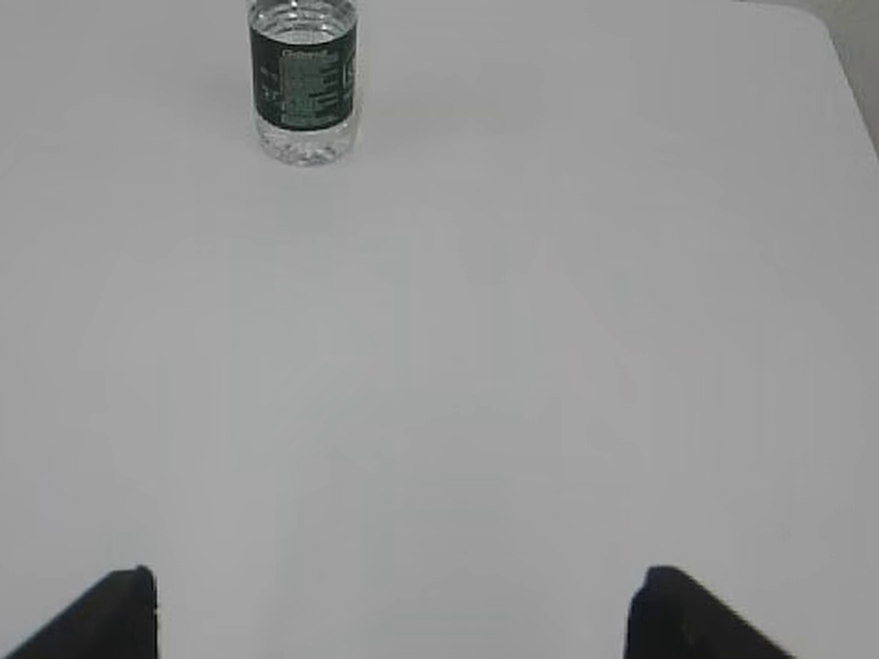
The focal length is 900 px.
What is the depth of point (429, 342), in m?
0.461
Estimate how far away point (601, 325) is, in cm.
47.5
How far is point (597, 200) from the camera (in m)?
0.540
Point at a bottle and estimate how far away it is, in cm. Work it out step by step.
Pixel: (303, 83)
Edges: (251, 83), (356, 81)
Size in the image = sqrt((356 - 251)^2 + (83 - 81)^2) = 105 px
Real size ≈ 5.9 cm
Depth = focal length * real size / size in the image = 900 * 5.9 / 105 = 50.6 cm
